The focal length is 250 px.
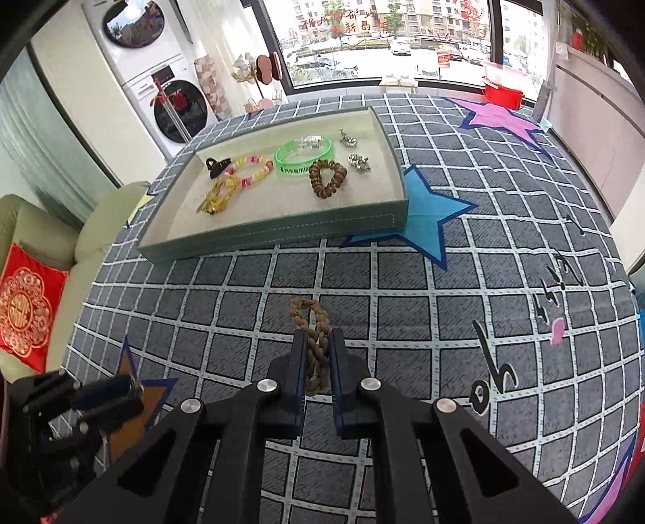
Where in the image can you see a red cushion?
(24, 314)

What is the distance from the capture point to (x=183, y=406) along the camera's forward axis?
6.4cm

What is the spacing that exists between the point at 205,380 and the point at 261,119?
46.9cm

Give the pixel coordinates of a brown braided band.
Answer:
(311, 335)

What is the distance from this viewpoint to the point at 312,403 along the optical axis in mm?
146

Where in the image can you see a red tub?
[503,92]

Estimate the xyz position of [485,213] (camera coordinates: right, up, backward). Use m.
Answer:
(0.161, 0.058, -0.189)

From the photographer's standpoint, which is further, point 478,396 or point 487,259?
point 487,259

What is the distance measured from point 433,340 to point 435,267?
0.190ft

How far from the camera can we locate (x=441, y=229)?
19.1 cm

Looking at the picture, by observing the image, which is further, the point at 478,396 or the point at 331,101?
the point at 331,101

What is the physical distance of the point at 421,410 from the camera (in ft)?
0.22

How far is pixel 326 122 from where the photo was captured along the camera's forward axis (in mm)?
299

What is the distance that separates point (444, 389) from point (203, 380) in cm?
17.6

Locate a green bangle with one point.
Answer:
(305, 156)

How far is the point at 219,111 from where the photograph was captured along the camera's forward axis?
5.043ft

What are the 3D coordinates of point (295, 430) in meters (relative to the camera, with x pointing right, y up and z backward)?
(-0.006, -0.049, -0.067)

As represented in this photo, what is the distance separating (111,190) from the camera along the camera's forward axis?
27.97 inches

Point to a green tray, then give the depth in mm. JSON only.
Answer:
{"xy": [281, 237], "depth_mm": 212}

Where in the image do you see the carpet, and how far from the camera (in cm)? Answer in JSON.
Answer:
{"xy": [403, 303], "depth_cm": 16.7}

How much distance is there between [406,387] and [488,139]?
342mm

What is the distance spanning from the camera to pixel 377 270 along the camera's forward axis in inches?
7.33

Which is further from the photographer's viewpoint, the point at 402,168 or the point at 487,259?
the point at 402,168
